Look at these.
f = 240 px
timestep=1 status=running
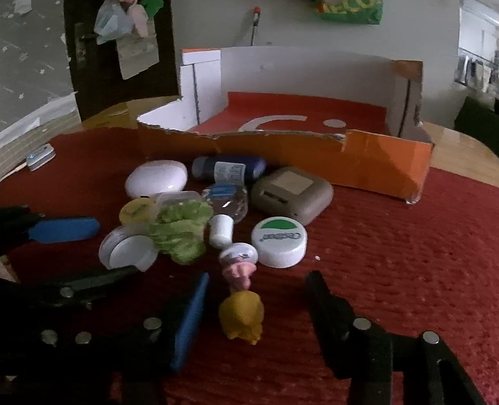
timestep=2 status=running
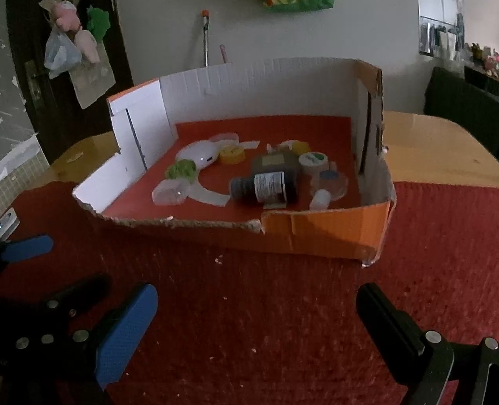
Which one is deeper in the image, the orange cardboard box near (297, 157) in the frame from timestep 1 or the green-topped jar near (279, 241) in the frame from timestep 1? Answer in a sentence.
The orange cardboard box is deeper.

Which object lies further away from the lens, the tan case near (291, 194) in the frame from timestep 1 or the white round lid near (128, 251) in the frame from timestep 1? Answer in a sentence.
The farther one is the tan case.

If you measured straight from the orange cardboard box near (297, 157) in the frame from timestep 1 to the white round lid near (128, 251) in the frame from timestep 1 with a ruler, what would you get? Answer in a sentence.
It comes to 5.4 in.

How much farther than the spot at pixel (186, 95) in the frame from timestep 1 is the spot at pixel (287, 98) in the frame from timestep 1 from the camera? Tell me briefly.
2.1 in, approximately.

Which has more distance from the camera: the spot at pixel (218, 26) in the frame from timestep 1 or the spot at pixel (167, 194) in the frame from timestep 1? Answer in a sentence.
The spot at pixel (218, 26) in the frame from timestep 1 is further.

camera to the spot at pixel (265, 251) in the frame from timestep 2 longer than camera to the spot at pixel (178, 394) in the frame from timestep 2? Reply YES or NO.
YES

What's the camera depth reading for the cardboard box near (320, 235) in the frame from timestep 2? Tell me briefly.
Depth: 5.2 in.

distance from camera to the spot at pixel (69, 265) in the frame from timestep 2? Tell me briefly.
7.6 in.

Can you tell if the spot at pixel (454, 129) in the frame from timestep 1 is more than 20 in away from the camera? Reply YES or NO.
YES

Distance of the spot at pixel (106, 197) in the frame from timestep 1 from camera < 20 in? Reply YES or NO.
YES

